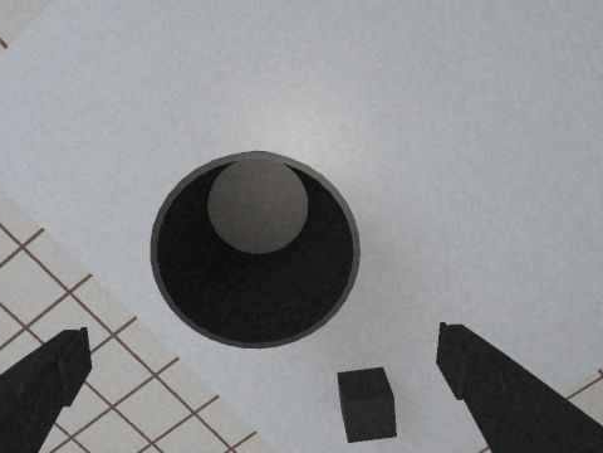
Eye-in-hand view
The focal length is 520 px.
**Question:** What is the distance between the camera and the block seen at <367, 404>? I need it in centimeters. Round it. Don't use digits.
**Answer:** thirty-one centimetres

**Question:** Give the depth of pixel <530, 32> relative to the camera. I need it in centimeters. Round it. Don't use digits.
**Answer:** twenty-eight centimetres

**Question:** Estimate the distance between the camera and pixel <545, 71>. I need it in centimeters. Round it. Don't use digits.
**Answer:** twenty-eight centimetres

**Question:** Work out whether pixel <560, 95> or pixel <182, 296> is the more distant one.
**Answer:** pixel <560, 95>

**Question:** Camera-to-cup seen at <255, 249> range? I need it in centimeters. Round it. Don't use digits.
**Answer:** thirty centimetres

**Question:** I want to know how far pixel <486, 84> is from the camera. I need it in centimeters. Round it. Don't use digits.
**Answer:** twenty-nine centimetres

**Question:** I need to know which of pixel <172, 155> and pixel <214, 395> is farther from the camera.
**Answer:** pixel <214, 395>

